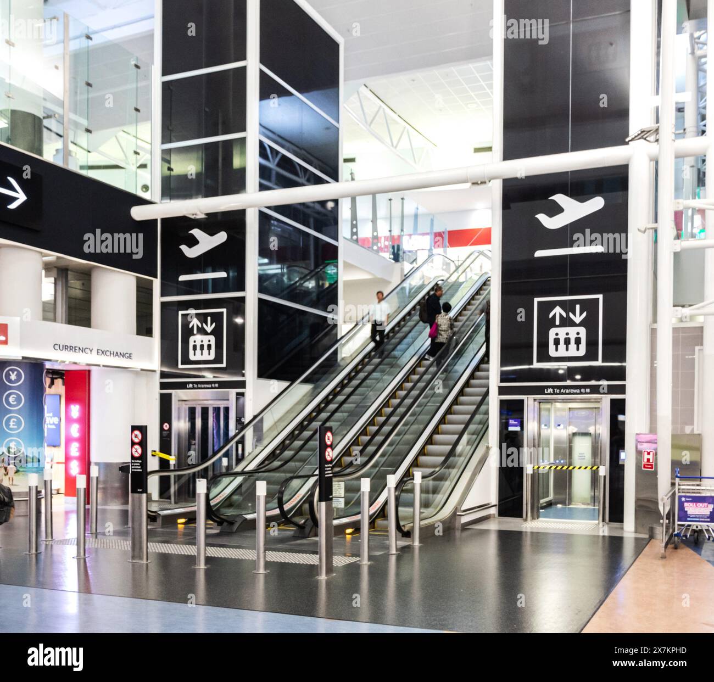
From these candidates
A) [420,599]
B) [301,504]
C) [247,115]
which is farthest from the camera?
[247,115]

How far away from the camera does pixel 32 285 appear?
1280 centimetres

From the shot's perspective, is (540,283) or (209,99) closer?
(540,283)

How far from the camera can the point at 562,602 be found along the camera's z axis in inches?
252

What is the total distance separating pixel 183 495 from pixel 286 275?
6.03m

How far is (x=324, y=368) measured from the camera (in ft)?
51.8

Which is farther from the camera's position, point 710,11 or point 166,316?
point 166,316

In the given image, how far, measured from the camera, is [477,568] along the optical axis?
26.4 ft

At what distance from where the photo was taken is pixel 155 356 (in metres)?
15.6

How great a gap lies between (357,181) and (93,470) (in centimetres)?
615

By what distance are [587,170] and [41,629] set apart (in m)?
10.1

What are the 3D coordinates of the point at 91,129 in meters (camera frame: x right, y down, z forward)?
(-4.74, -3.77, 14.46)

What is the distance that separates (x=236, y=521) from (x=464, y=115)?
18.3 metres

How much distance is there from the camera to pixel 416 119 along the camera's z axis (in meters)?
26.1

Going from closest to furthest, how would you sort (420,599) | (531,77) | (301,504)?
(420,599)
(301,504)
(531,77)

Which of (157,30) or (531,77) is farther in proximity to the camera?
(157,30)

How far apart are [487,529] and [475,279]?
9.19 metres

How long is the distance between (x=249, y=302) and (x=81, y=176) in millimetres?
3688

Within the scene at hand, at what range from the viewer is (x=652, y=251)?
41.4ft

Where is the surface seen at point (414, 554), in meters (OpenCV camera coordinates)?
(0.64, 2.37, 8.98)

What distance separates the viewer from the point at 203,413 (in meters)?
15.6

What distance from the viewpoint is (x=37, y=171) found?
12984mm

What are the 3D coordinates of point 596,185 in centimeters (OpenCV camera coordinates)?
(369, -240, 1248)
